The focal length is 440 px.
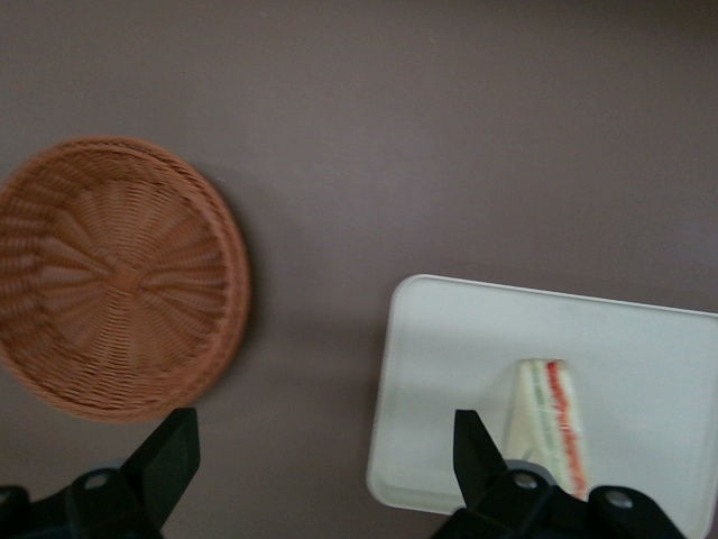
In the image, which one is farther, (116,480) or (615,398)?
(615,398)

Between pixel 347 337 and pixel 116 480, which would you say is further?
pixel 347 337

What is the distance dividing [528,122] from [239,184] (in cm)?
32.0

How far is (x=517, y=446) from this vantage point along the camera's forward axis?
0.47 metres

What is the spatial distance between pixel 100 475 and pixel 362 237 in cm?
38.9

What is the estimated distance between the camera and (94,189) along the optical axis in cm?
47.2

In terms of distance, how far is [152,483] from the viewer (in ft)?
0.38

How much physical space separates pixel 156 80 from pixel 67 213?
17.7 centimetres

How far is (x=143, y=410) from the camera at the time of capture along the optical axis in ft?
1.47

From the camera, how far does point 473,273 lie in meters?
0.48

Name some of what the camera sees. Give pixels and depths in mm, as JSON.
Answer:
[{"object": "sandwich", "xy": [549, 421], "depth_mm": 435}, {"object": "tray", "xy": [651, 348], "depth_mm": 471}, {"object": "basket", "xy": [112, 275], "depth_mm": 481}]

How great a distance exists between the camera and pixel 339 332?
19.19 inches

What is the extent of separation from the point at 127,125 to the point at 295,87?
0.635 ft

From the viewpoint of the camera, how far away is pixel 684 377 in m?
0.47

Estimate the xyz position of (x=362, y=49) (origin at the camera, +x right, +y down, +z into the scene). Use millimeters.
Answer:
(1, -242, 465)

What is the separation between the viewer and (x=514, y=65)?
459 millimetres

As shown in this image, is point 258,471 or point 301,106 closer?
point 301,106

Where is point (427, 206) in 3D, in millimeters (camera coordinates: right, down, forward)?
(72, -75, 473)
